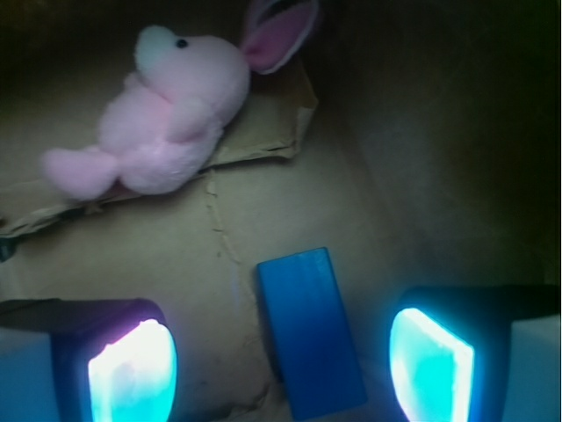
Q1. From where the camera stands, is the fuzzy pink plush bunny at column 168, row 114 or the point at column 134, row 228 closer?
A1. the fuzzy pink plush bunny at column 168, row 114

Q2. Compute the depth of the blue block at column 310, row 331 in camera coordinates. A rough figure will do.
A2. 12cm

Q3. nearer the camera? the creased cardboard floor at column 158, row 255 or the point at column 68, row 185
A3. the point at column 68, row 185

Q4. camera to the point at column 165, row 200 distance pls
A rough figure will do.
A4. 13cm

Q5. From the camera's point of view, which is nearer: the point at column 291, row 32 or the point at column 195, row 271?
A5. the point at column 291, row 32

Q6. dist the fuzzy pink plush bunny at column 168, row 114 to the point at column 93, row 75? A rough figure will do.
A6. 7cm

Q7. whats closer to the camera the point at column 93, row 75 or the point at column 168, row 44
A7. the point at column 168, row 44

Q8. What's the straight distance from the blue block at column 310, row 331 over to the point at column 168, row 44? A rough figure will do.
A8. 12cm

